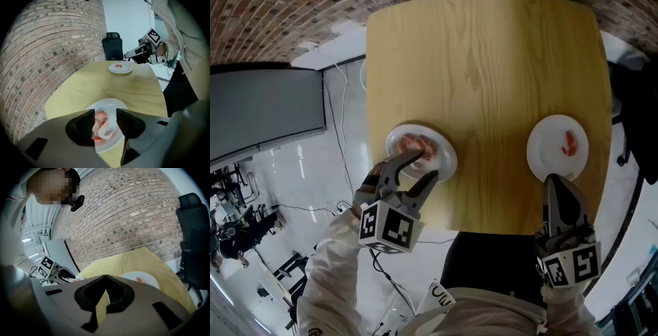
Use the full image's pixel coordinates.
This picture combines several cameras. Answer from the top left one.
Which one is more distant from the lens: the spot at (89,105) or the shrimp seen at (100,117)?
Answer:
The spot at (89,105) is the farther one.
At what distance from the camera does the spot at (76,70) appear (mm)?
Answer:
Depth: 590 mm.
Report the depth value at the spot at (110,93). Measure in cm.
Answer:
The spot at (110,93) sits about 18.5 cm away.
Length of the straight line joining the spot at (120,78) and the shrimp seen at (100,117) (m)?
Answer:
About 0.192 m apart.
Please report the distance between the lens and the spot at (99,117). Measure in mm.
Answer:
That's 126 mm.
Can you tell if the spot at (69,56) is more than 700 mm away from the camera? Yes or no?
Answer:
no
